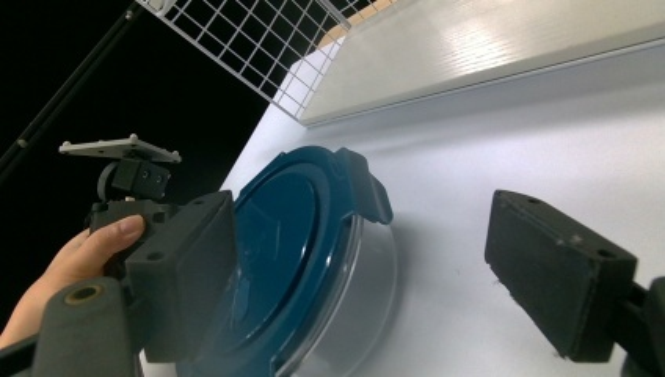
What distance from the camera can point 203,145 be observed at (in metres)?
1.26

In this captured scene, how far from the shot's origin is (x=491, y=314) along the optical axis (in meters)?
0.15

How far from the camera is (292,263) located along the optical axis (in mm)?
158

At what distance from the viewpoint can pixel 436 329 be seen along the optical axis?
0.532 ft

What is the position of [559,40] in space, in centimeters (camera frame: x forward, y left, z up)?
(18.3, -12.3, 8.0)

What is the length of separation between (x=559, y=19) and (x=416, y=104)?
4.12 inches

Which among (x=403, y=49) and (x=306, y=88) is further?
(x=306, y=88)

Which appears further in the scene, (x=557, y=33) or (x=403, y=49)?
(x=403, y=49)

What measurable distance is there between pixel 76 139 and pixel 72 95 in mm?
138

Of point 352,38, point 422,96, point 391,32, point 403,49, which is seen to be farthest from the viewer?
point 352,38

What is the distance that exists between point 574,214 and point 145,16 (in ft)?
4.61

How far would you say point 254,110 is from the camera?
137.3cm

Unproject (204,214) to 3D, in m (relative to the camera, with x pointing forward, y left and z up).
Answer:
(0.081, 0.030, -0.006)

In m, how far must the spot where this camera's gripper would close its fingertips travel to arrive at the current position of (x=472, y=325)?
0.09

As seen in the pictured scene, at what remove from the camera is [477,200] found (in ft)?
0.60

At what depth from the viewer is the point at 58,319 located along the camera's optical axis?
55 millimetres

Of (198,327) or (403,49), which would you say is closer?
(198,327)

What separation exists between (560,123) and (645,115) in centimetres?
3.2

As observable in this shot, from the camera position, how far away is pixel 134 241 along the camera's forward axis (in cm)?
24.1

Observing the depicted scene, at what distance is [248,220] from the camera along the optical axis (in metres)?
0.22

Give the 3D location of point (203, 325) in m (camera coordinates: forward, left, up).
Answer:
(0.076, 0.029, -0.031)

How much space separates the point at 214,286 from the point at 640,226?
150 mm

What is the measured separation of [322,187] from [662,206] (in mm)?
137

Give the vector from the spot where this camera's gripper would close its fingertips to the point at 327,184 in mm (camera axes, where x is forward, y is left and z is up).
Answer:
(61, 11, 8)

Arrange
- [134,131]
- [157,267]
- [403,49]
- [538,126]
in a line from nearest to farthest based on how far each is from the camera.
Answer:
[157,267] < [538,126] < [403,49] < [134,131]

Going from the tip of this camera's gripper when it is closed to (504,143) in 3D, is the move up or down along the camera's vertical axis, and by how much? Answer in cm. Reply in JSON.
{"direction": "up", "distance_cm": 3.1}

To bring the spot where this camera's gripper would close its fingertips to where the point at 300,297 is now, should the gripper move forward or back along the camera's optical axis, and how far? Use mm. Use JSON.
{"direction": "forward", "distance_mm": 31}
